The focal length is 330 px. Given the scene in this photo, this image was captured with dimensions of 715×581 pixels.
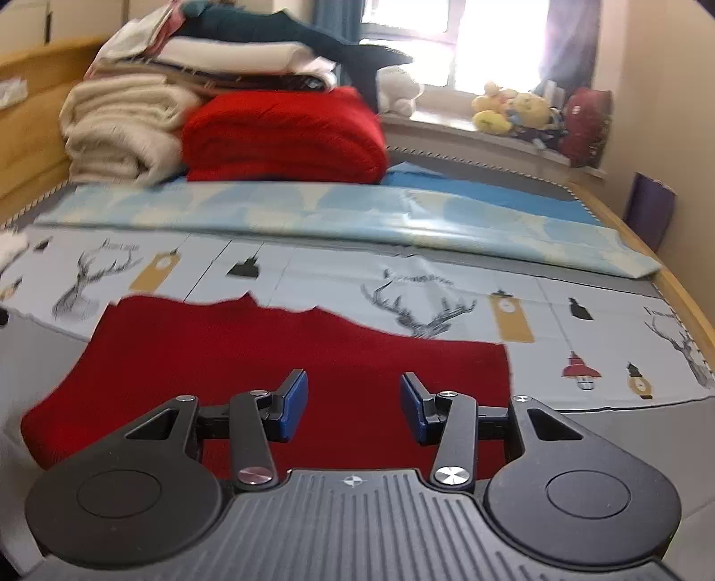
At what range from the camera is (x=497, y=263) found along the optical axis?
0.624 metres

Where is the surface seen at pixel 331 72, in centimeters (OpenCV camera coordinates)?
(-7.0, -71.3, 87.1)

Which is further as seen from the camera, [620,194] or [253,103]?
[620,194]

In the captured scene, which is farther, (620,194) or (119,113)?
(620,194)

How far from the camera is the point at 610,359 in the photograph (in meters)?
0.426

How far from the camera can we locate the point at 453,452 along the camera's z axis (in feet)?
0.215

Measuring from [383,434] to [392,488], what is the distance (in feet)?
0.896

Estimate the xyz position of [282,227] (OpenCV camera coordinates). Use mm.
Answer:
(-143, -144, 650)

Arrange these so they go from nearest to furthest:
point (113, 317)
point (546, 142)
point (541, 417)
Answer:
1. point (541, 417)
2. point (113, 317)
3. point (546, 142)

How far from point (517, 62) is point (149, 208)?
2102 mm

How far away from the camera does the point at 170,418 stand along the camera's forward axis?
7.9 centimetres

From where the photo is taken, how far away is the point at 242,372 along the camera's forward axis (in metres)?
0.359

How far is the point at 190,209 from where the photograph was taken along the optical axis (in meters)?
0.712

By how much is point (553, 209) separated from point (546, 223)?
177mm

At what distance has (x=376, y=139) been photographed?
2.595 ft

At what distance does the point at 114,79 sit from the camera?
690mm

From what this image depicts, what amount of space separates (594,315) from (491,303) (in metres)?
0.231

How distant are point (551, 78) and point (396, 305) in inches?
67.73

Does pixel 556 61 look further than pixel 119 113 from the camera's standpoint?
Yes

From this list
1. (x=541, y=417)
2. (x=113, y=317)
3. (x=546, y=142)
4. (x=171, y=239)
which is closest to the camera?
(x=541, y=417)

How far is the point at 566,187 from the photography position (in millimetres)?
1180

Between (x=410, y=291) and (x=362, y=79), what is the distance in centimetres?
72.2

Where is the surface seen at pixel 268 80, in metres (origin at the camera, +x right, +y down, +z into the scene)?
(-0.239, -0.611, 0.766)
